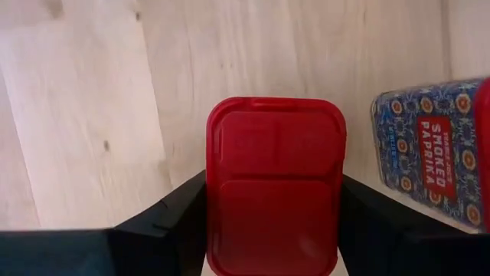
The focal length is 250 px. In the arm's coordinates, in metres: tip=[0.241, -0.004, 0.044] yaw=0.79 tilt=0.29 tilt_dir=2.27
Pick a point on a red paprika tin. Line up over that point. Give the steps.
Red paprika tin: at (273, 184)
Where the gripper would land: (269, 183)
Error right in the image ~ -0.002 m
Error up in the image ~ 0.006 m
Image right, in the arm's axes = (cos(yaw), sin(yaw)) = (cos(0.79), sin(0.79)) = (0.704, 0.710)
Image up, in the arm's axes = (-sin(yaw), cos(yaw)) = (-0.710, 0.704)
Move = error right * image right + error up * image up = -0.002 * (0.704, 0.710) + 0.006 * (-0.710, 0.704) = (-0.006, 0.003) m
Goal = tip + move = (0.241, -0.004) + (-0.006, 0.003) = (0.235, -0.001) m
Distance to move = sqrt((-0.006)**2 + 0.003**2) = 0.007 m
Lined up before the move (within 0.02 m)? 0.007 < 0.02, so yes
